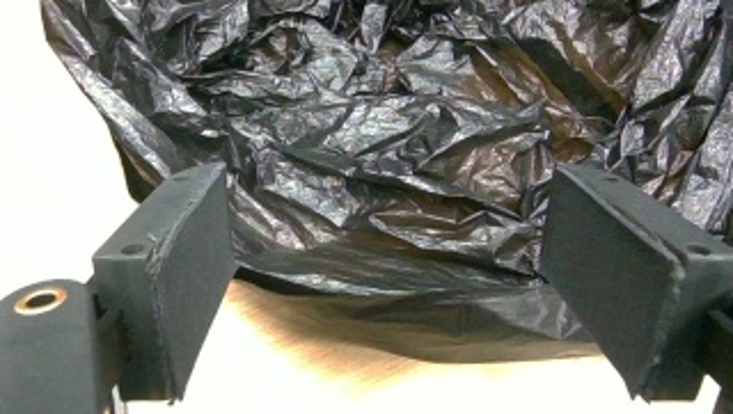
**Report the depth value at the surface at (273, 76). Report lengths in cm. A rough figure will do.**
17 cm

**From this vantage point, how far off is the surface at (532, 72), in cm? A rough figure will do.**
18 cm

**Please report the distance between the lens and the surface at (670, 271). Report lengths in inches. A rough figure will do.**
3 in

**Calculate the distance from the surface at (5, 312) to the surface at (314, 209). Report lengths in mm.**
90 mm

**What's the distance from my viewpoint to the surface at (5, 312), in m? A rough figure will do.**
0.06 m

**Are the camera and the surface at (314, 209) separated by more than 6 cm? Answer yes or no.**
yes

